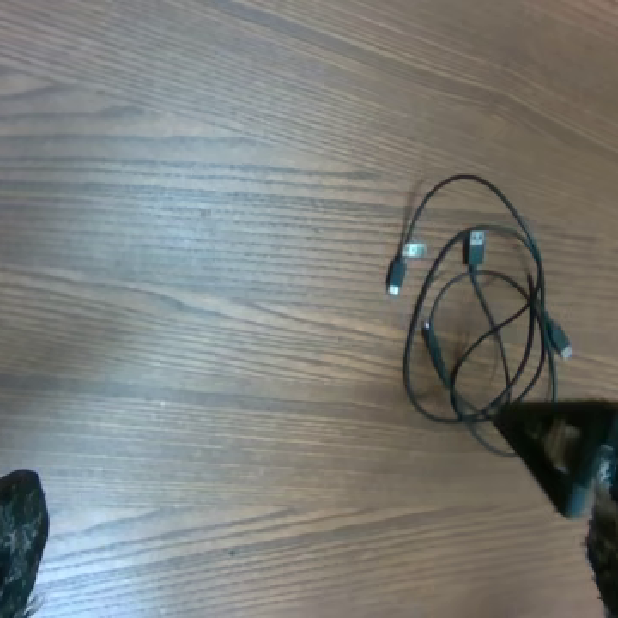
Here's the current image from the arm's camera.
Prompt: Guess how far the small connector at column 395, row 277 is from the lens.
Response: 18.7 inches

Prompt: Would lining up on the small connector at column 395, row 277 mean heading right? Reply YES or NO.
Response: YES

